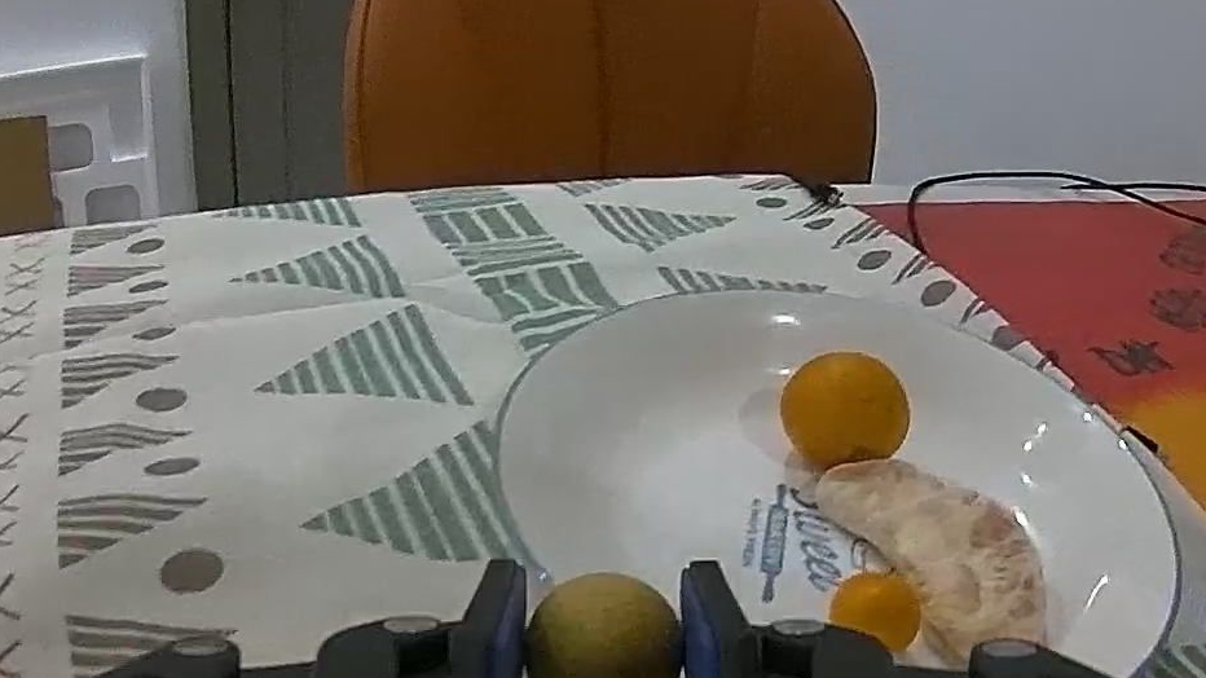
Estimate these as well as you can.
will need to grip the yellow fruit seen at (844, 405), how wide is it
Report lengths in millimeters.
About 42 millimeters across.

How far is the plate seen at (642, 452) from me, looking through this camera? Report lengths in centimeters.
The depth is 31.2 centimeters.

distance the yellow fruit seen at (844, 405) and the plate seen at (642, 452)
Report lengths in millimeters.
67 millimeters or so.

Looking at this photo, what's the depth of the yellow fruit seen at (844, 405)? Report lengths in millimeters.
I'd say 305 millimeters.

